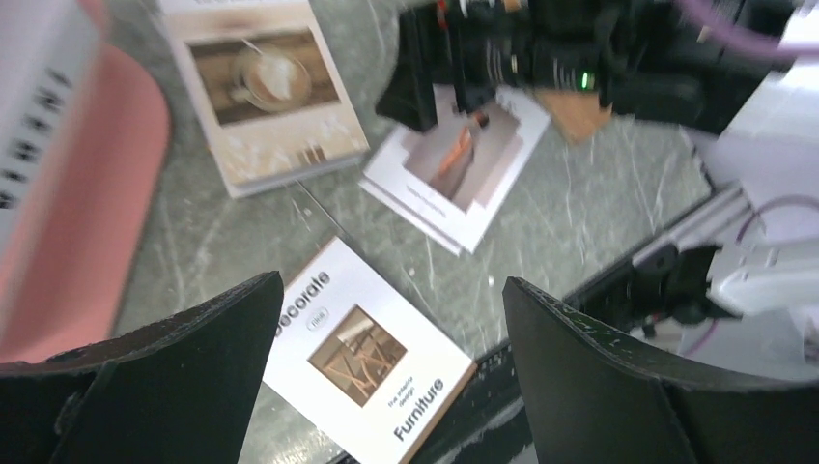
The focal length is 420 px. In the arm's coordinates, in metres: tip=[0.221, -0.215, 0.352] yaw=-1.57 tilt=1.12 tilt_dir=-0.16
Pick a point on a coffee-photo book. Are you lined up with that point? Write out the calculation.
Coffee-photo book: at (282, 130)
Where the gripper would land if lowered vertically: (314, 307)
Offset right in the picture ~ -0.044 m
Offset up in the picture ~ 0.181 m
Picture right, in the arm's axes = (cos(yaw), sin(yaw)) = (cos(-1.57), sin(-1.57)) = (0.001, -1.000)
Picture up, in the arm's axes = (-sin(yaw), cos(yaw)) = (1.000, 0.001)
Move = offset right * picture right + offset up * picture up = -0.044 * (0.001, -1.000) + 0.181 * (1.000, 0.001) = (0.181, 0.044) m
Goal = tip + move = (0.221, -0.215) + (0.181, 0.044) = (0.402, -0.171) m
Length of the move = sqrt(0.181**2 + 0.044**2) = 0.186 m
Lined up (within 0.02 m)? 0.186 >= 0.02, so no
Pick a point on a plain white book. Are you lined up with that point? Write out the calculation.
Plain white book: at (368, 369)
Where the gripper would land if lowered vertically: (314, 307)
Offset right in the picture ~ 0.058 m
Offset up in the picture ~ -0.063 m
Picture right, in the arm's axes = (cos(yaw), sin(yaw)) = (cos(-1.57), sin(-1.57)) = (0.001, -1.000)
Picture up, in the arm's axes = (-sin(yaw), cos(yaw)) = (1.000, 0.001)
Move = offset right * picture right + offset up * picture up = 0.058 * (0.001, -1.000) + (-0.063) * (1.000, 0.001) = (-0.063, -0.058) m
Goal = tip + move = (0.221, -0.215) + (-0.063, -0.058) = (0.158, -0.273) m
Length of the move = sqrt((-0.063)**2 + (-0.058)**2) = 0.086 m
Lined up (within 0.02 m)? 0.086 >= 0.02, so no
